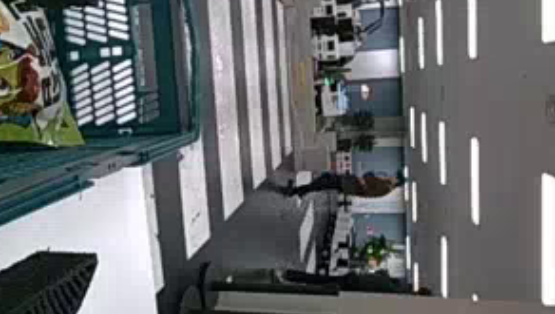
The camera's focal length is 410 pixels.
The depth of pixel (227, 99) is 339.5 cm.
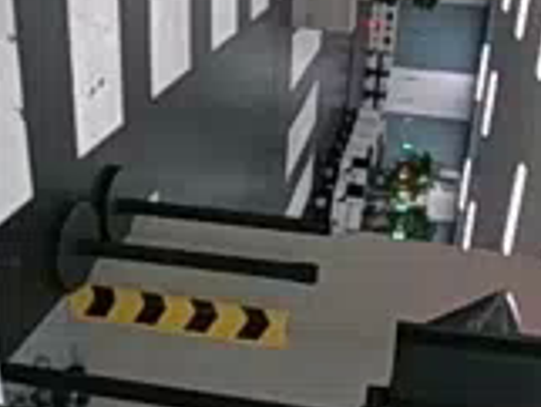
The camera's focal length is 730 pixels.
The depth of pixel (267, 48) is 561.1 cm.
